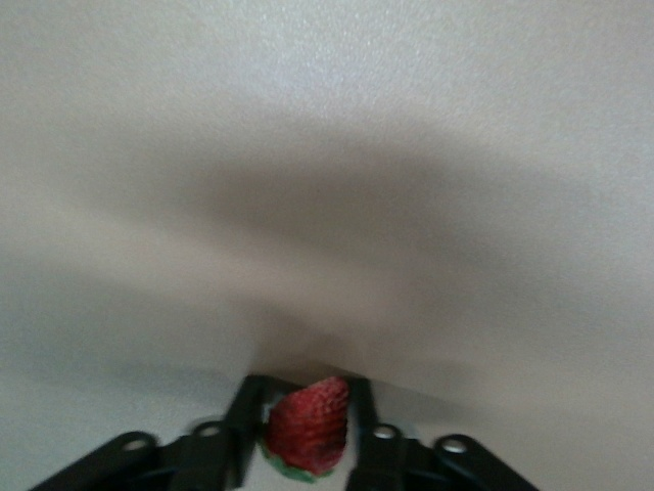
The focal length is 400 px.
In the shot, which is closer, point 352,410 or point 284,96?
point 284,96

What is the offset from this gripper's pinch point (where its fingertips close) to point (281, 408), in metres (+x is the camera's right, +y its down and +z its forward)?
(-0.006, -0.008, -0.030)

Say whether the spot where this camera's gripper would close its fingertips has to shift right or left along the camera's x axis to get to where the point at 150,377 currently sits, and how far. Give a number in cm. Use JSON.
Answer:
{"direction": "left", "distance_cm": 5.9}

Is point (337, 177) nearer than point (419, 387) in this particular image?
Yes

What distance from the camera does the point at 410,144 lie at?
120 mm

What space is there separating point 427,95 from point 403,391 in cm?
10.6

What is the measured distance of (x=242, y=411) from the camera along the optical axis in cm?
13.2

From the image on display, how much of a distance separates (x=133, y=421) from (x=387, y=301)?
0.116 meters

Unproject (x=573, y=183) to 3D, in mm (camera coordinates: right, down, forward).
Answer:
(76, -21, 123)

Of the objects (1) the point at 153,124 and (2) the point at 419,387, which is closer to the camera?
(1) the point at 153,124

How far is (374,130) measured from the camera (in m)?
0.119

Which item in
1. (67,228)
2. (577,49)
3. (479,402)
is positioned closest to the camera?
(577,49)

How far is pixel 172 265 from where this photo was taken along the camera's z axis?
13.6cm

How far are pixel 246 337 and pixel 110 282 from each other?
0.051 m

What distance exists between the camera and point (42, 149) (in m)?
0.123

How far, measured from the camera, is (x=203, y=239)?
0.434 ft

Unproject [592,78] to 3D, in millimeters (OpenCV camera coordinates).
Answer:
(75, -49, 113)

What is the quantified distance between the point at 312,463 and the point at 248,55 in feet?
0.420

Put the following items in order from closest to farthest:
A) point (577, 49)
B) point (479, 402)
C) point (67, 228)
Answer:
1. point (577, 49)
2. point (67, 228)
3. point (479, 402)

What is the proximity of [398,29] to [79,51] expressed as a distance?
91 mm

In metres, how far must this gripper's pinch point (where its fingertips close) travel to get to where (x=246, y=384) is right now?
0.029

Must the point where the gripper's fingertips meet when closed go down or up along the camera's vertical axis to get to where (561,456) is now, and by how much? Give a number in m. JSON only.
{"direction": "down", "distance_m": 0.023}

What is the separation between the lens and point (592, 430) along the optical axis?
15.7 centimetres

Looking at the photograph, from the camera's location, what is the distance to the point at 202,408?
0.517ft

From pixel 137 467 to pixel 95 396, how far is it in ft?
0.227

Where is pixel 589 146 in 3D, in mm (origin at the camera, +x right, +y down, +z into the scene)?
(79, -31, 119)

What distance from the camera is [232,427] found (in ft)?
0.401
